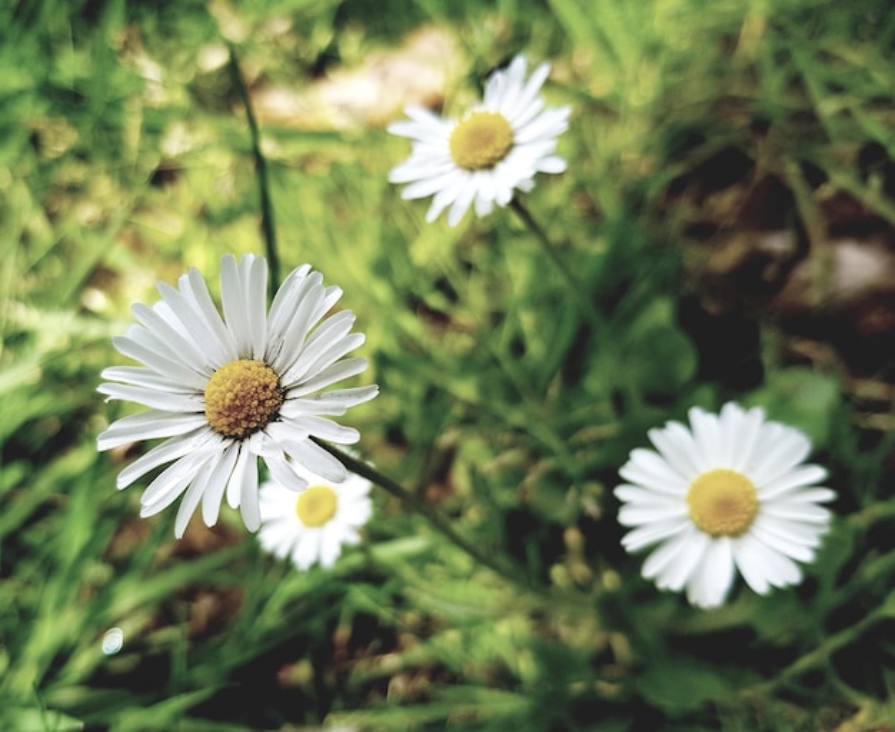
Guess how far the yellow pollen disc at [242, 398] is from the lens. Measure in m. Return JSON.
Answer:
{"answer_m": 0.107}
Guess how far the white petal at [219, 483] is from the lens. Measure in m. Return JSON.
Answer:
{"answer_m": 0.104}
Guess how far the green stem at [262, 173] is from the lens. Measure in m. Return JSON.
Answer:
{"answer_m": 0.142}
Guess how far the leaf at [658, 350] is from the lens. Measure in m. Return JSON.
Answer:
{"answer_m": 0.151}
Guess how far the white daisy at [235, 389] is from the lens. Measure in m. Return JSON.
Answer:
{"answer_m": 0.107}
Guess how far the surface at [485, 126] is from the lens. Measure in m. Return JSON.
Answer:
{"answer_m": 0.135}
